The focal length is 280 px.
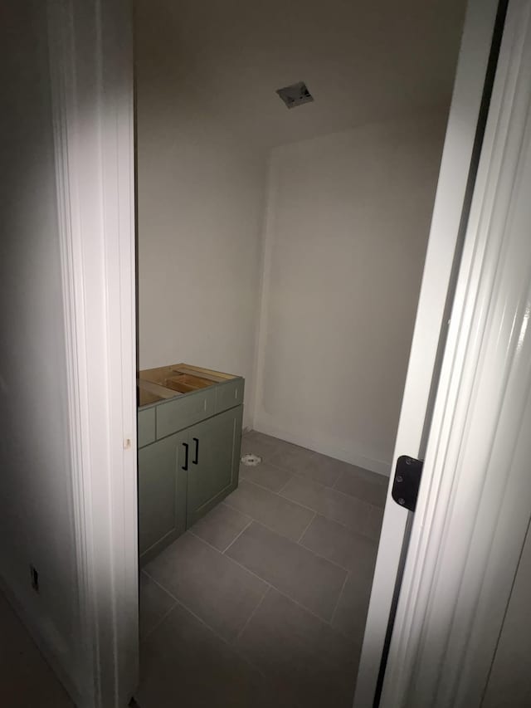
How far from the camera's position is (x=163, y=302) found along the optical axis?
85.0 inches

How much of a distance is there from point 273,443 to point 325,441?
543 millimetres

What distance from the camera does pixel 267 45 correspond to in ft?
5.12

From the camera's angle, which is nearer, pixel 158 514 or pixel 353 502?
pixel 158 514

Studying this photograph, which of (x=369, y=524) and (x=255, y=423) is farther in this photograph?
(x=255, y=423)

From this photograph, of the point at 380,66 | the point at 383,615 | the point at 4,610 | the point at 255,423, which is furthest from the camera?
the point at 255,423

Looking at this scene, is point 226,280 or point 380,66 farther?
point 226,280

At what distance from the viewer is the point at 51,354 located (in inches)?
33.1

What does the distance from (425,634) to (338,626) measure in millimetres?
1184

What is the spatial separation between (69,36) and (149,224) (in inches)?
55.4

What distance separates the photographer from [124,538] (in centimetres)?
88

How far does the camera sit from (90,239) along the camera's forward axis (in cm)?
69

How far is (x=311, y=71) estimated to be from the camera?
5.66ft

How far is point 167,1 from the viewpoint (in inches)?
52.7

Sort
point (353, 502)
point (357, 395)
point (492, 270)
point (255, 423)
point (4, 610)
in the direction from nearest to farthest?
point (492, 270) → point (4, 610) → point (353, 502) → point (357, 395) → point (255, 423)

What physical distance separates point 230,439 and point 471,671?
64.1 inches

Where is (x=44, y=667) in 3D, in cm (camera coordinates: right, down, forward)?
(-87, 123, 112)

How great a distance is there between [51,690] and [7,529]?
24.7 inches

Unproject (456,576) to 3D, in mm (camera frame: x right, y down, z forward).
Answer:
(288, 335, 429)

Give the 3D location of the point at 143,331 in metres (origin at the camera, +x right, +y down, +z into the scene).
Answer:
(-0.88, -0.16, 2.05)

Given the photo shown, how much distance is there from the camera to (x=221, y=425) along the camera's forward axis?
1856 millimetres

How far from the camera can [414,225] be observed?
2221 mm

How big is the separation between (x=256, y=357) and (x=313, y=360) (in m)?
0.67
